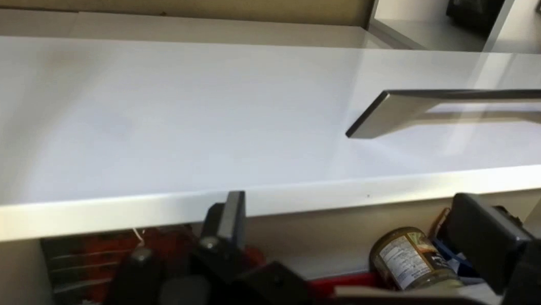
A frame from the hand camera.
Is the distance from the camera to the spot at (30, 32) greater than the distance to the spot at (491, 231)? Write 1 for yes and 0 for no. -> 1
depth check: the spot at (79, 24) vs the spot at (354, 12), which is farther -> The spot at (354, 12).
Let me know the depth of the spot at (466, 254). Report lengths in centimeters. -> 14.7 centimetres.
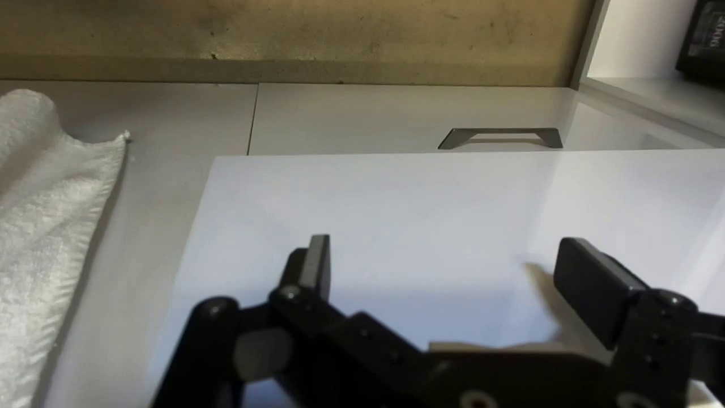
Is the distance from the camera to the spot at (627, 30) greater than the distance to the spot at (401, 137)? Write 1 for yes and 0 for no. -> 1
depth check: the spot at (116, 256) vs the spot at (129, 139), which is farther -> The spot at (129, 139).
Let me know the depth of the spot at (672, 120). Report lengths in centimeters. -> 68.7 centimetres.
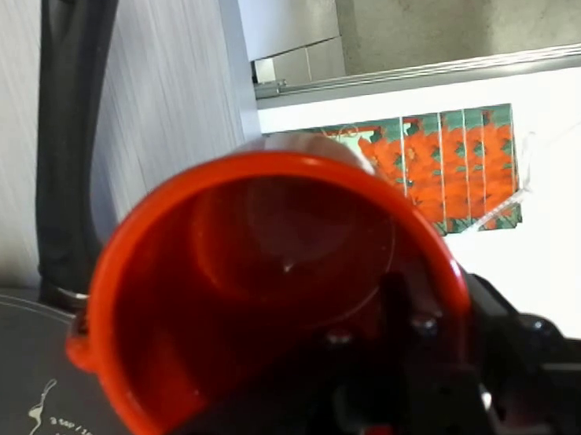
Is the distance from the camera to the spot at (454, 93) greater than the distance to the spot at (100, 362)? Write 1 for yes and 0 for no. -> 1
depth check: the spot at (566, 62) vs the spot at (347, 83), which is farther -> The spot at (347, 83).
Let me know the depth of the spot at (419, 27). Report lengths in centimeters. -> 117.4 centimetres.
